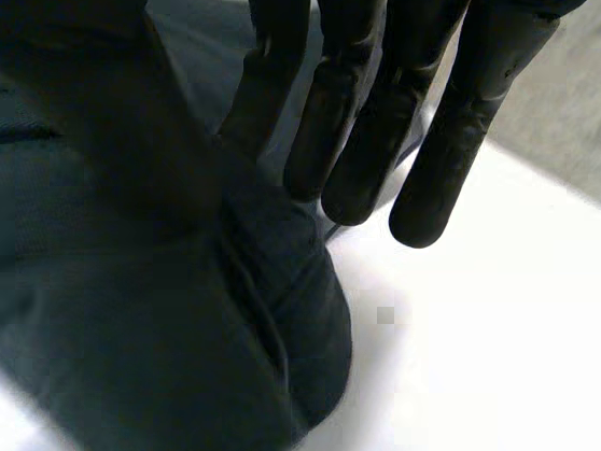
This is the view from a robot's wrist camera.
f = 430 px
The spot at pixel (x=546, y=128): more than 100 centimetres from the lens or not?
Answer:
No.
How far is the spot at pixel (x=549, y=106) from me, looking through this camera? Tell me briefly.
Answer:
Roughly 55.4 centimetres from the viewpoint.
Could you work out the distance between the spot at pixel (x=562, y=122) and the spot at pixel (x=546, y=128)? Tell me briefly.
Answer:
Roughly 1.9 centimetres in a straight line.
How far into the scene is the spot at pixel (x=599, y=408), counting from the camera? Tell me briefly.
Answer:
34.0 centimetres.
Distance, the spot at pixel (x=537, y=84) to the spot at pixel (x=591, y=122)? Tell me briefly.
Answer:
~8.0 centimetres
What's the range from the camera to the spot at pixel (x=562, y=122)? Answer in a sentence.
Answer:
That's 55.0 centimetres.
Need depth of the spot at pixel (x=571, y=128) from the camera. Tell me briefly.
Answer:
Around 54.6 centimetres.
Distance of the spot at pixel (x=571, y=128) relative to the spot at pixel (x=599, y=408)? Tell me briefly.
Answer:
35.4 centimetres
